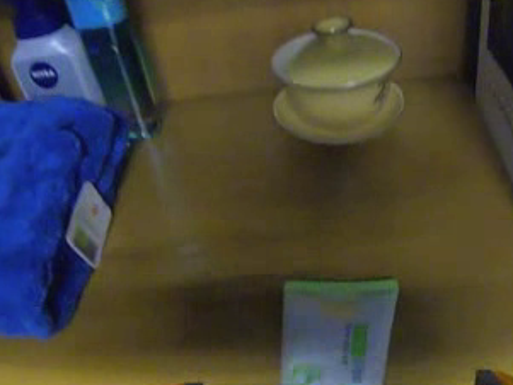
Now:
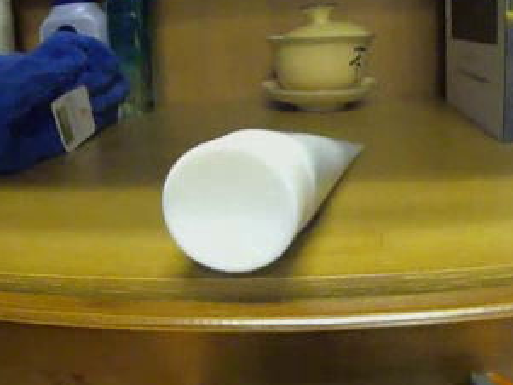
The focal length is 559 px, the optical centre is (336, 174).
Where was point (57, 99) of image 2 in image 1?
[70, 218]
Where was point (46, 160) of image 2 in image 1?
[82, 296]
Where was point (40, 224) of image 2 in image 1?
out of view
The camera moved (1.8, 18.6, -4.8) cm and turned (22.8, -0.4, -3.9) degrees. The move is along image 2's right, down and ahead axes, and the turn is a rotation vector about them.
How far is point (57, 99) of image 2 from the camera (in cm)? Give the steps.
Match in image 1: (70, 218)
Lens distortion: too large to triangulate
Estimated depth ≈ 31.3 cm
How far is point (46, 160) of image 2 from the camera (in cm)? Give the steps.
Match in image 1: (82, 296)
Lens distortion: too large to triangulate
Estimated depth ≈ 29.3 cm
